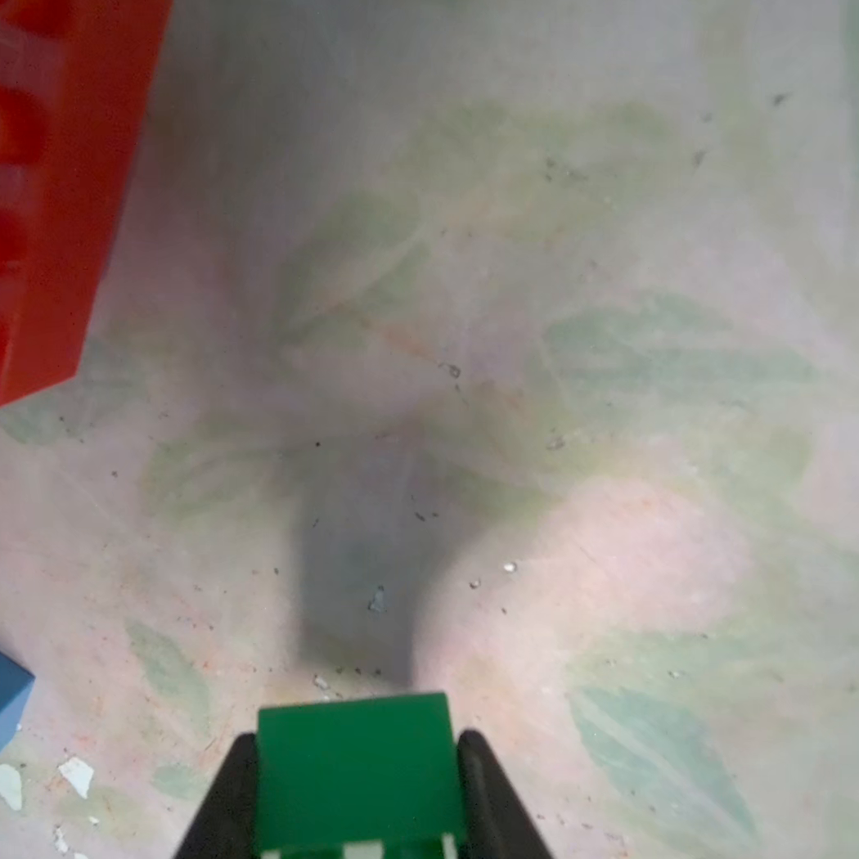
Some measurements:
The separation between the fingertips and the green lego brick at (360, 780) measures 1.1 cm.
